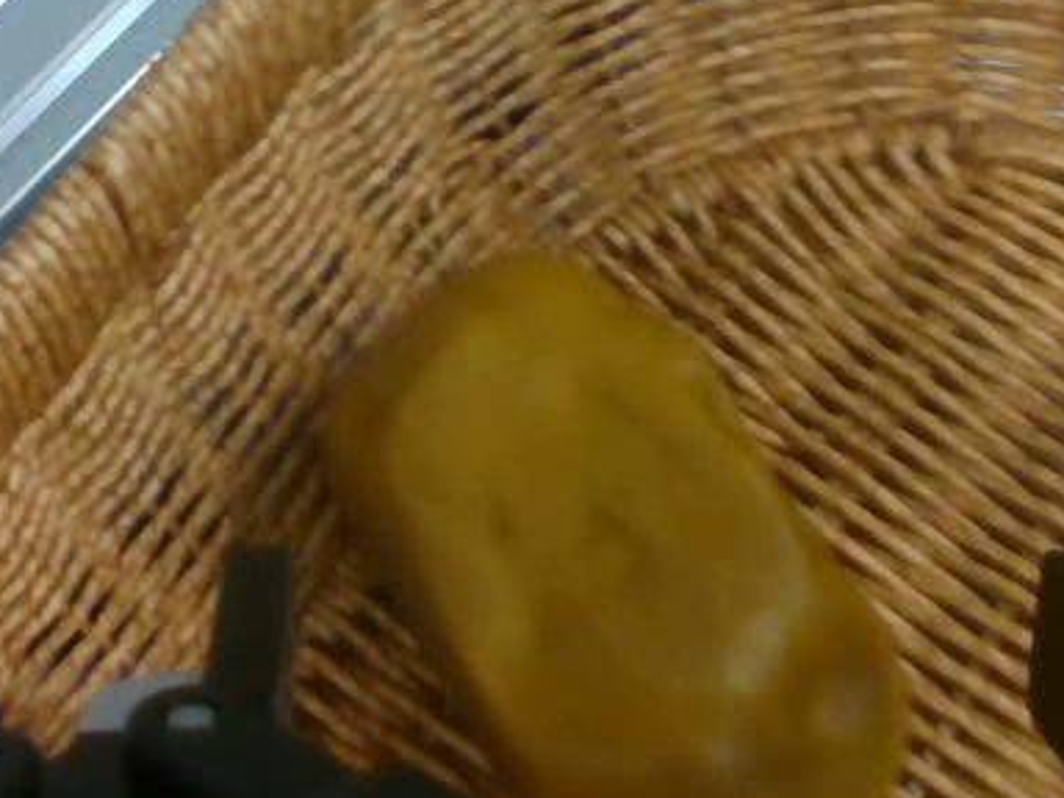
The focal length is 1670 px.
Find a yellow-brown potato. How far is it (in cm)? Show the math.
Position in the image: (660, 646)
Edges: (456, 688), (774, 481)
Apparent size = √((774 − 456)² + (688 − 481)²) = 379 px
True size ≈ 5.1 cm
Depth = focal length × true size / apparent size = 1670 × 5.1 / 379 = 22.5 cm
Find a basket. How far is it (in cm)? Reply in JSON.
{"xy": [818, 1], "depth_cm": 28.4}
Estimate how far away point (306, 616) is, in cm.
25.7
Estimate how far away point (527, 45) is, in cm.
27.2
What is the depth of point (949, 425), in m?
0.27
